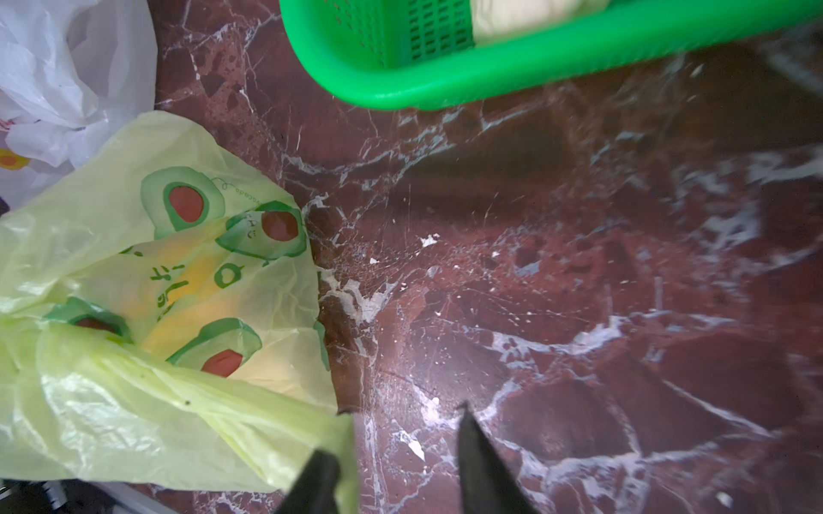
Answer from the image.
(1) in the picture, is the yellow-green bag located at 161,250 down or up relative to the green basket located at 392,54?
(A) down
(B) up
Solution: (A) down
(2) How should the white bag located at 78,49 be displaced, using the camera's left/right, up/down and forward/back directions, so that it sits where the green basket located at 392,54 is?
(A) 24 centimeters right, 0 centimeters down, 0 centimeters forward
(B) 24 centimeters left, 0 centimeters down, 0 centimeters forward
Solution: (A) 24 centimeters right, 0 centimeters down, 0 centimeters forward
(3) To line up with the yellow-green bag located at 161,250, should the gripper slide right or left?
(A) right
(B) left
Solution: (B) left
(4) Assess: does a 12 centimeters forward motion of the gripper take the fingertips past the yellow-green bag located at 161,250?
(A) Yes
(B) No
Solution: (A) Yes
